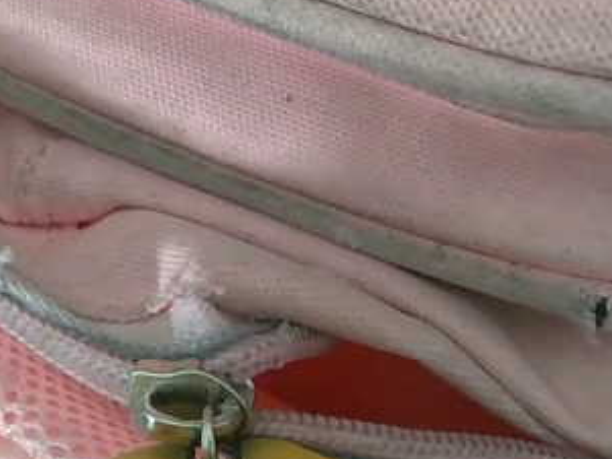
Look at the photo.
the spot at 535,267 observed depth: 0.090 m.
the spot at 245,348 z distance from camera: 0.092 m.
the spot at 263,287 observed depth: 0.093 m.
